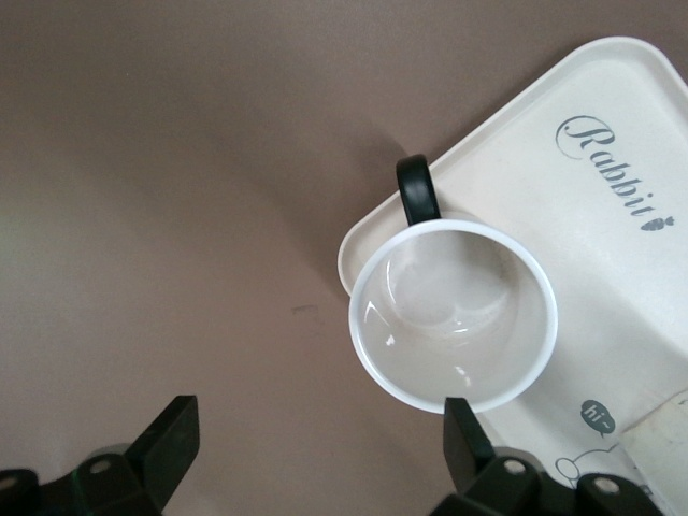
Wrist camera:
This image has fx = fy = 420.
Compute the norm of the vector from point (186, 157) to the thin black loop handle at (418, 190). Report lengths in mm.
182 mm.
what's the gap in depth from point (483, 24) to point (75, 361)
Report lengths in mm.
113 mm.
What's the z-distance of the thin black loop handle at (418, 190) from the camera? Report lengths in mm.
198 mm.
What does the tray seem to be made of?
Smooth, hard plastic
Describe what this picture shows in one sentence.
A white mug with a black handle sits partly over the corner of a white tray printed with the word "Rabbit", on a brownish surface, with two black gripper fingers at the bottom of the view.
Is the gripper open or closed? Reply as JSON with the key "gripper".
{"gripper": "open"}
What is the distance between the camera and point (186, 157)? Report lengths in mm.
295 mm.
